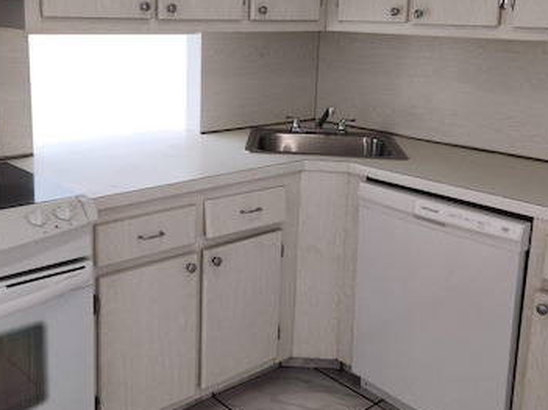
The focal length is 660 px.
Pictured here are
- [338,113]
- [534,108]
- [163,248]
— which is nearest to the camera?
[163,248]

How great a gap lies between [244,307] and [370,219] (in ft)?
1.76

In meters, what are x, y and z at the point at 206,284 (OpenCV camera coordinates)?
(-0.22, 0.26, 2.20)

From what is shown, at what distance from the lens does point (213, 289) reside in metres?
2.23

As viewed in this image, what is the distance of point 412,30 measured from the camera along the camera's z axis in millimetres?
2441

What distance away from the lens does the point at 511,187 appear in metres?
2.09

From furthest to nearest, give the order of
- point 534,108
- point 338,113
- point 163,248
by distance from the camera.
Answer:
point 338,113 → point 534,108 → point 163,248

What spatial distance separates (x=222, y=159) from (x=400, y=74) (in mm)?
991

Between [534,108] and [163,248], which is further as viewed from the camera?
[534,108]

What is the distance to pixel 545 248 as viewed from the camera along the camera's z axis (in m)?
1.93

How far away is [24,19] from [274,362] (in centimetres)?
152

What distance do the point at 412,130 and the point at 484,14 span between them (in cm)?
73

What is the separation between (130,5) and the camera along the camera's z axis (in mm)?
2062

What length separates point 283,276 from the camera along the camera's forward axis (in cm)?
247

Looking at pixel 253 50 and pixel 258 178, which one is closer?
pixel 258 178

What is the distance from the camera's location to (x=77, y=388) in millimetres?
1888

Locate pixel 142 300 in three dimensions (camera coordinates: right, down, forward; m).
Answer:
(-0.40, 0.29, 2.04)

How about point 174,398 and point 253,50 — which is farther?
point 253,50

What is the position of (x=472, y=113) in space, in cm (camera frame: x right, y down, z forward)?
(78, -37, 266)

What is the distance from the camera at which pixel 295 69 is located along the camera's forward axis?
306cm

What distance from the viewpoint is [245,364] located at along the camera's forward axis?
2.43 m

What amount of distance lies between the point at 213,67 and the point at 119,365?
130cm

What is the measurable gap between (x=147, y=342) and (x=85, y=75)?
1.05m
